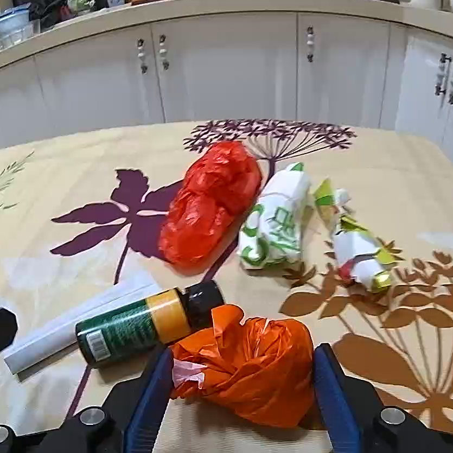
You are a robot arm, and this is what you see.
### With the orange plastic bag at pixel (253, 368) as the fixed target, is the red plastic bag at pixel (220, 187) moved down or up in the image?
down

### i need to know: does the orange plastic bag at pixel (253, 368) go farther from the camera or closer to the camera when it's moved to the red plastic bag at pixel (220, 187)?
farther

